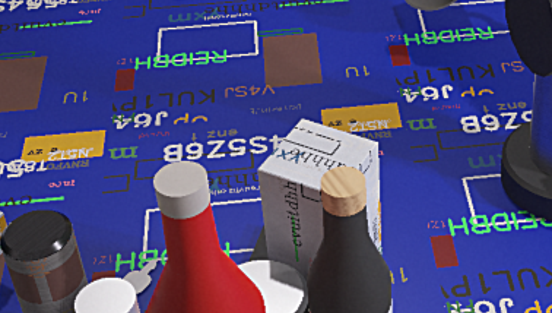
Prompt: Camera distance of the key located at x=140, y=278? Report lengths in cm.
Response: approx. 98.6 cm

Prompt: The point at x=284, y=206 is it farther from camera than the point at x=124, y=224? Yes or no?
Response: no

Prompt: Say the depth of the point at x=402, y=146. Report lengths in cm.
Response: approx. 109.2 cm

Prompt: Less than 40 cm between the lens and the bottle located at x=349, y=307? Yes or no?
Response: no

Prompt: What's the distance from my viewpoint to the point at x=225, y=69? Report lengths in cm.
Response: approx. 121.5 cm

